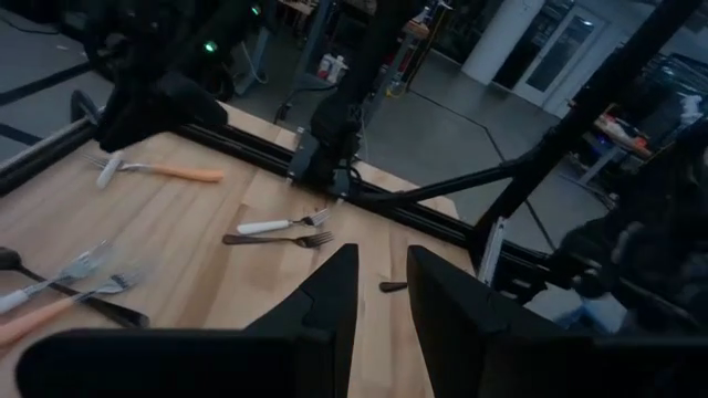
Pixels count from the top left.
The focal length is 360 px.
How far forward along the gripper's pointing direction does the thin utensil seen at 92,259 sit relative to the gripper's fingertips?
27.1 cm forward.
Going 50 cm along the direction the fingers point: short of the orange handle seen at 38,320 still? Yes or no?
No.
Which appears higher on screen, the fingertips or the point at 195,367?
In the image, the fingertips appear higher than the point at 195,367.
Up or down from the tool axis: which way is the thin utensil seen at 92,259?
Move down.
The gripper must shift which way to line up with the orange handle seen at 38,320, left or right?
For the orange handle seen at 38,320, it's left.
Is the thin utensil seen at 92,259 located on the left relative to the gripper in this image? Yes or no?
Yes.
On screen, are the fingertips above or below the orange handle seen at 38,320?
The fingertips appear above the orange handle seen at 38,320 in the picture.
